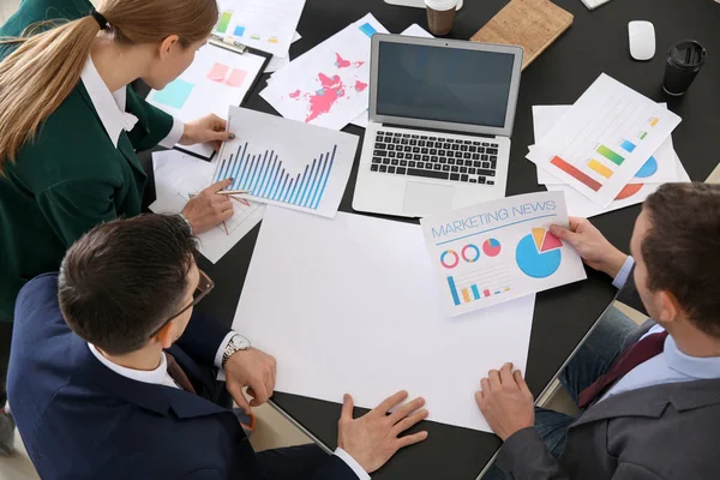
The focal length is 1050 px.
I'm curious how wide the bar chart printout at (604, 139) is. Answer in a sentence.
The true width of the bar chart printout at (604, 139) is 0.7 ft.
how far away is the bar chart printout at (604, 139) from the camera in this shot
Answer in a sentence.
The scene depth at the bar chart printout at (604, 139) is 7.2 ft.
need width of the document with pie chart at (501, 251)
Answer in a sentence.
The document with pie chart at (501, 251) has a width of 0.9 ft.
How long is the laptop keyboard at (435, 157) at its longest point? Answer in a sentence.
In real life, the laptop keyboard at (435, 157) is about 0.8 ft long.
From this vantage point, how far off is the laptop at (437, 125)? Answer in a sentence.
In this image, the depth of the laptop at (437, 125) is roughly 7.2 ft.
